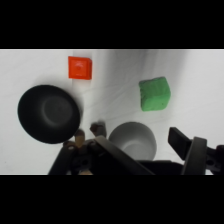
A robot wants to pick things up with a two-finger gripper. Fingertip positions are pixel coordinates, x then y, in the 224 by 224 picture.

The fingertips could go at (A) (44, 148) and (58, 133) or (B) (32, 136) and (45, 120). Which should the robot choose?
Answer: B

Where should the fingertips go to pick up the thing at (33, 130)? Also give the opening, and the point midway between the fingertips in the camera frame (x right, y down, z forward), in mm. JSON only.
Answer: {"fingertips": [[71, 105], [84, 99]], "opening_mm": 44, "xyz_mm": [-106, -34, 377]}

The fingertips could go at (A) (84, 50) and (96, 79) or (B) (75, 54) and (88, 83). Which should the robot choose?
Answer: B

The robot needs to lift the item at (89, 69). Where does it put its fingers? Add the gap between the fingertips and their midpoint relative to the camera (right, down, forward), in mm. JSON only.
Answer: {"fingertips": [[67, 68], [94, 70]], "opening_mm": 79, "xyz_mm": [-92, -131, 356]}

